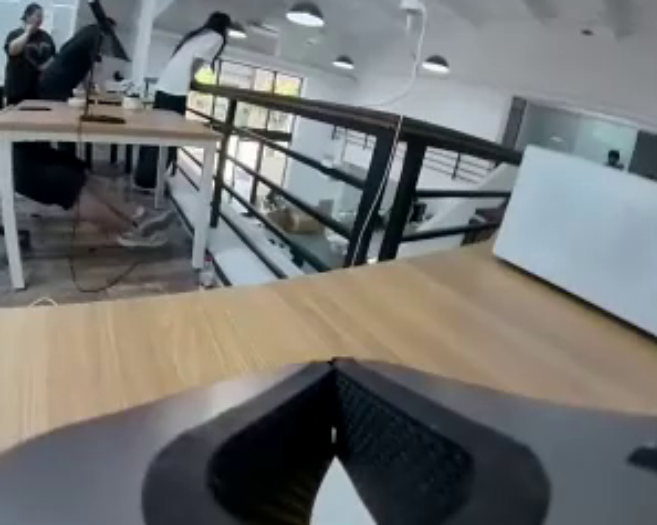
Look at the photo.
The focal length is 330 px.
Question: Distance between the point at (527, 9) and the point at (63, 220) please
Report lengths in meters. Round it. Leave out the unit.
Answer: 7.00

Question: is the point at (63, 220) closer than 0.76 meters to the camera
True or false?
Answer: false

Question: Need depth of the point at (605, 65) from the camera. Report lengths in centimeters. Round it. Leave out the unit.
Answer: 408

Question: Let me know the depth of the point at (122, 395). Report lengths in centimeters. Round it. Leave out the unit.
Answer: 24

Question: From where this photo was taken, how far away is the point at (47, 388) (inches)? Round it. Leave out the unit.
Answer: 8

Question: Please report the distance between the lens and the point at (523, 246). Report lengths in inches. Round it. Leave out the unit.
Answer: 25

